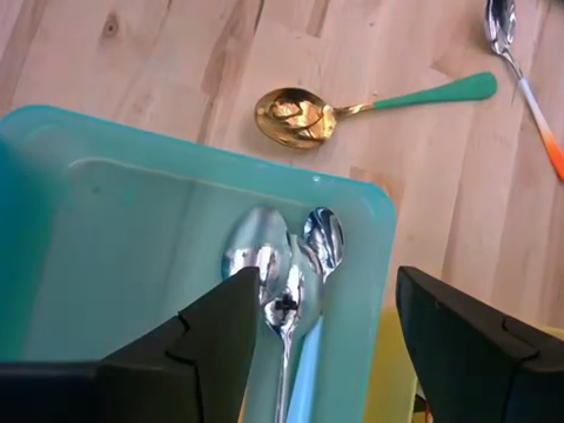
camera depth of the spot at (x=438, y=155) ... 11 inches
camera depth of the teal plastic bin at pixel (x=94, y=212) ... 9 inches
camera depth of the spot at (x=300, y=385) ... 9 inches
